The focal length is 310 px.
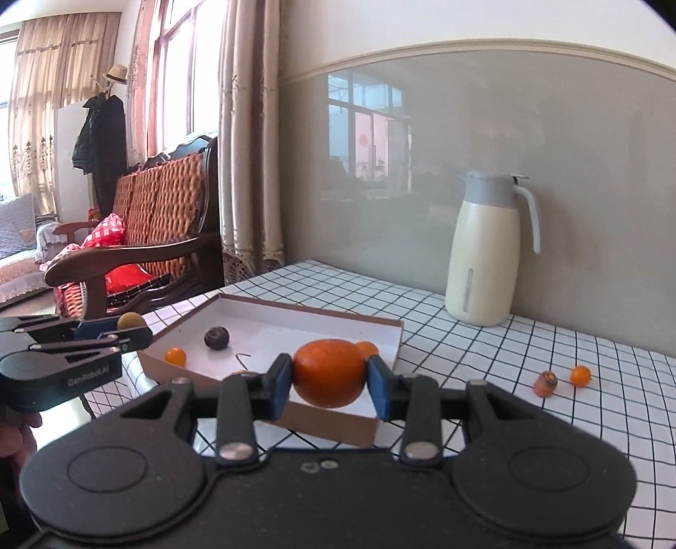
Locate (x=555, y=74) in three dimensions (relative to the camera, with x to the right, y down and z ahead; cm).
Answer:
(42.7, -40.8, 38.0)

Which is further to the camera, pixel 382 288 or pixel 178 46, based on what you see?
pixel 178 46

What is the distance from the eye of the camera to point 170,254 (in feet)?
2.800

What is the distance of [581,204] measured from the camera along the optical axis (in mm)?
437

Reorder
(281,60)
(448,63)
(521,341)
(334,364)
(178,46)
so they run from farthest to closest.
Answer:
(178,46) > (281,60) > (448,63) > (521,341) > (334,364)

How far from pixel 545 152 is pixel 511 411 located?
59.7 cm

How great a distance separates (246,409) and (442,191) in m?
0.650

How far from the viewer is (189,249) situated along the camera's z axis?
2.987 ft

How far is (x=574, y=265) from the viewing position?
476 millimetres

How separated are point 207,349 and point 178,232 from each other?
75.4 cm

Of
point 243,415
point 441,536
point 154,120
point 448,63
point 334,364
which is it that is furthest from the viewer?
point 154,120

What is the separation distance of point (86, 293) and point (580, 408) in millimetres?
1106

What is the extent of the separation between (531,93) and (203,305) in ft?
2.415

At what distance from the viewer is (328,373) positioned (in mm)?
125

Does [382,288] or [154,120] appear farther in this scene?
[154,120]

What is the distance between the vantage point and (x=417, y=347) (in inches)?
18.90

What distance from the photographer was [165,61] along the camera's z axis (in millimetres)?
1538

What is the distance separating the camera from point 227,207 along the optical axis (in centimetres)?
87.5

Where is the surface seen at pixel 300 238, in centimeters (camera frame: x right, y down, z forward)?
(-9.6, -14.7, 94.0)

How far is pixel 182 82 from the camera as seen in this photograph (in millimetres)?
1396

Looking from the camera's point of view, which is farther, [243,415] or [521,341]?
[521,341]

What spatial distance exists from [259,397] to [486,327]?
21.09 inches

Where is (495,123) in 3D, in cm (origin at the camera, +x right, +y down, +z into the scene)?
(32.4, -32.5, 50.2)
